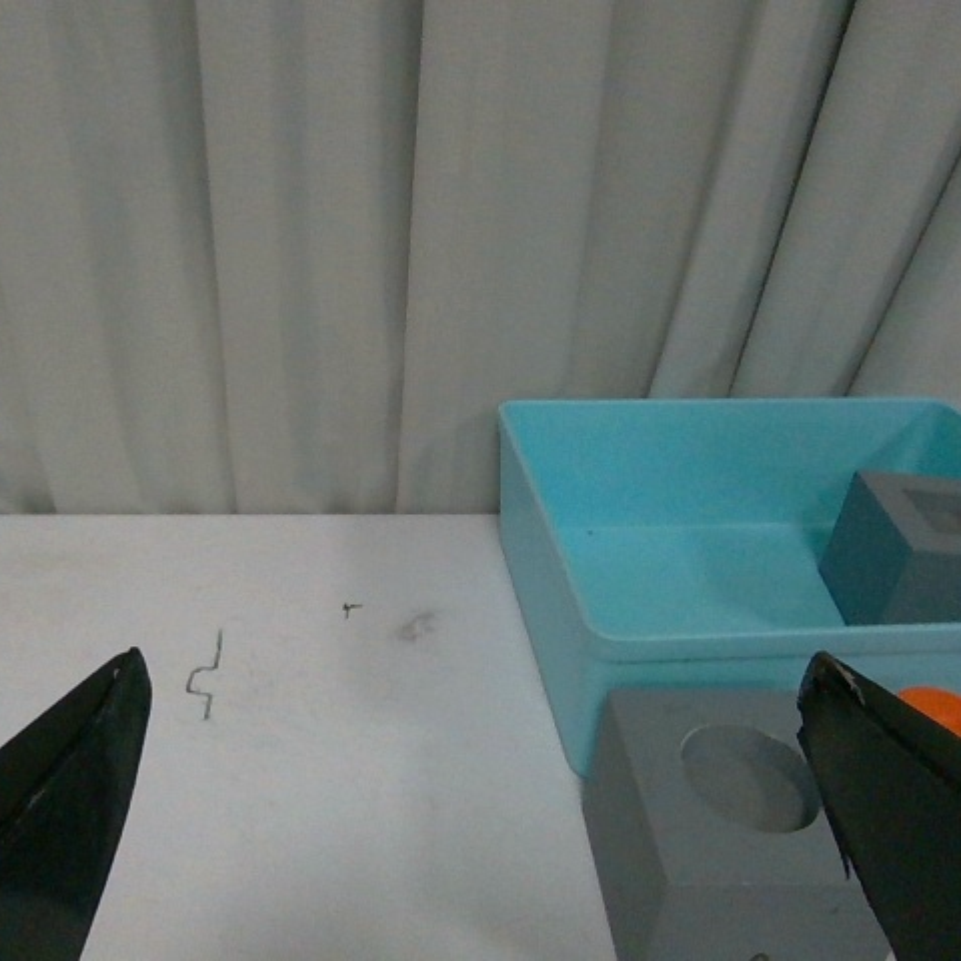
from the fingertips, is the round-recess cube near [729, 829] under 20 in away
Yes or no?
yes
